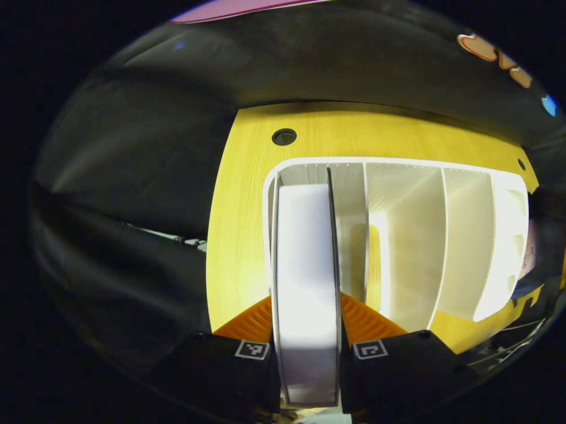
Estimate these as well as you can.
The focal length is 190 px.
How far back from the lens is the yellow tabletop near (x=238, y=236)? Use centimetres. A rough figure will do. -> I'd say 33 cm.
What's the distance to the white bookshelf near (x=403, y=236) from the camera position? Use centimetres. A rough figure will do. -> The camera is 22 cm from the white bookshelf near (x=403, y=236).
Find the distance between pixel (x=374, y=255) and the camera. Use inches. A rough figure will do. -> Depth: 11 in.
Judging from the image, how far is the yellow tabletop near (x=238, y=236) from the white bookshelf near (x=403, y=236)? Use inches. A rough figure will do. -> Around 11 in, point to point.
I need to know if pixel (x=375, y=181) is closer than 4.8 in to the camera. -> Nope
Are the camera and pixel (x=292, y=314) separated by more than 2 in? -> Yep
